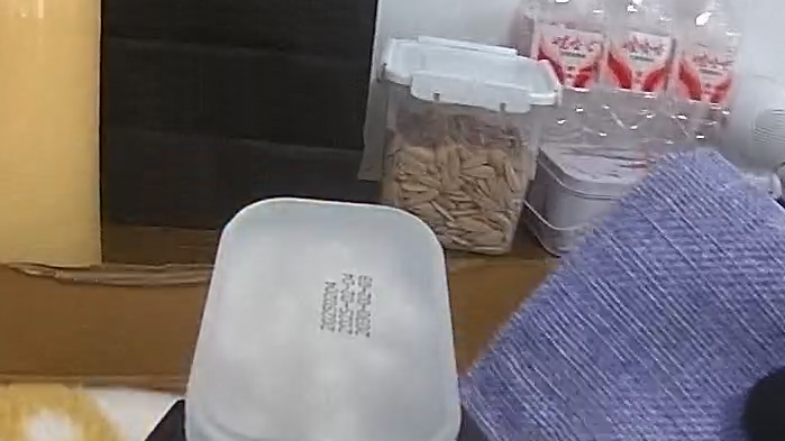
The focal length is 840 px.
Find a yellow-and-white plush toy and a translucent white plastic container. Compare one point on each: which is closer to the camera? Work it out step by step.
Yellow-and-white plush toy: pixel (55, 428), depth ≈ 26.5 cm
Translucent white plastic container: pixel (325, 371), depth ≈ 11.8 cm
Depths: 11.8 < 26.5
Closer: translucent white plastic container
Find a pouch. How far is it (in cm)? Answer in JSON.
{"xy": [684, 315], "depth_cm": 16.3}
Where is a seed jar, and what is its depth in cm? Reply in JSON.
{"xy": [465, 147], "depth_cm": 54.5}
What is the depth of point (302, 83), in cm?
54.0
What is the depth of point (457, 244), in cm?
57.6
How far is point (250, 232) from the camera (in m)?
0.14
